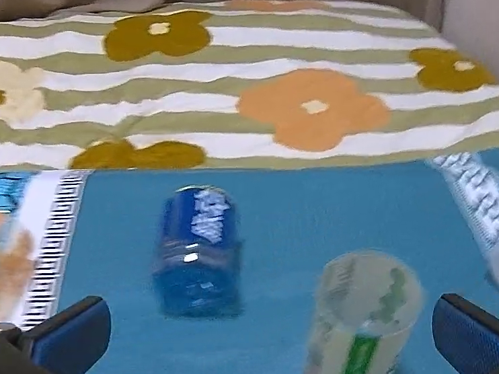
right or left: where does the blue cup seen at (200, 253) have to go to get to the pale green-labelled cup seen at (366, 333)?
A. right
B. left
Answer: A. right
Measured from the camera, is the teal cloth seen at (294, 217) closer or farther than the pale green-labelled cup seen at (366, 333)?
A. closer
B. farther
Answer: B. farther
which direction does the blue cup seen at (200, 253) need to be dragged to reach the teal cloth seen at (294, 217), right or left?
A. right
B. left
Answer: A. right
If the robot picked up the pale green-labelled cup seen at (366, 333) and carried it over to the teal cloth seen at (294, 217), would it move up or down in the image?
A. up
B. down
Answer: A. up
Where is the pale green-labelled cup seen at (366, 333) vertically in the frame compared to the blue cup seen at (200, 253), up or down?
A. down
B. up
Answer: A. down
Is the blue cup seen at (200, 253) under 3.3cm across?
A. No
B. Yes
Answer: A. No
